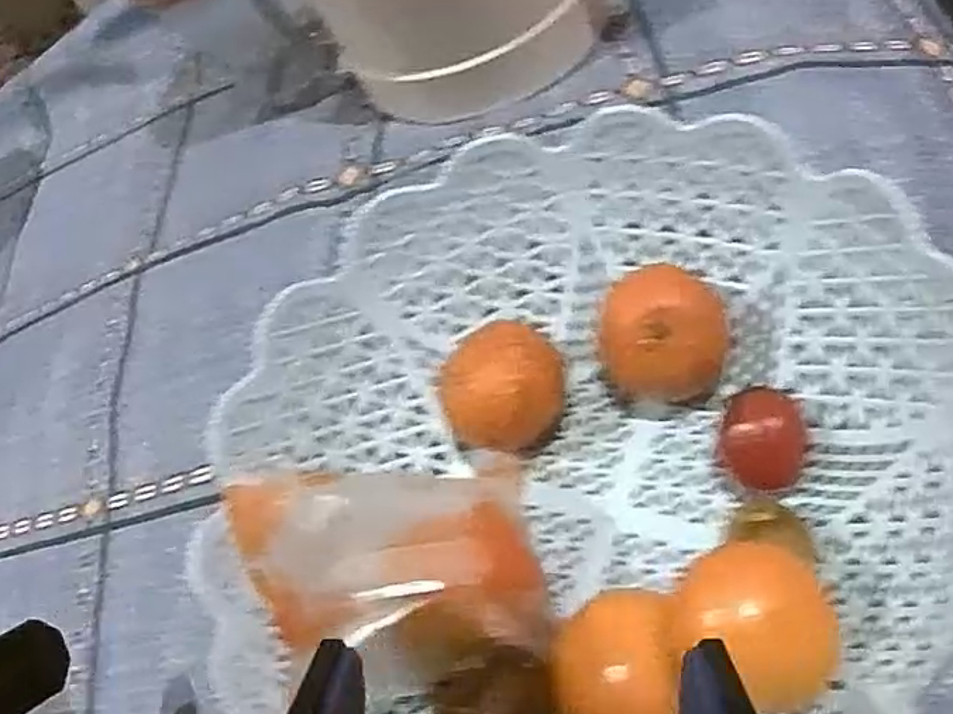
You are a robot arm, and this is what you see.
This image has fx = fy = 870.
- Is it true that the tomato @ x=761, y=435 is anywhere but the right half of the image?
A: no
B: yes
- A
- With a dark bar growing down from the image's top, would the tomato @ x=761, y=435 stay uncovered longer than the orange @ x=746, y=595?
A: yes
B: no
- B
